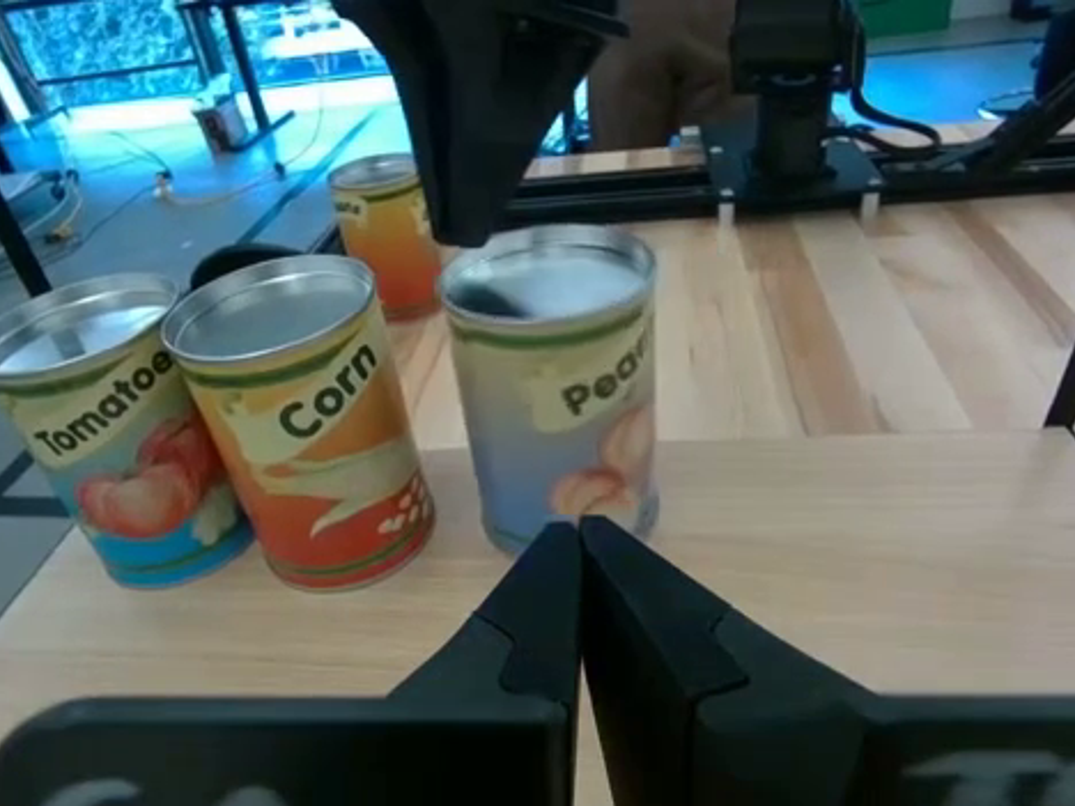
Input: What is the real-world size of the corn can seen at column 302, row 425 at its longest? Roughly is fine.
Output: 5 in
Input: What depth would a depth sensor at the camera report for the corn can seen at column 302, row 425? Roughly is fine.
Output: 9 in
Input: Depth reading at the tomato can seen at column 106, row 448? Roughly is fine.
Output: 9 in
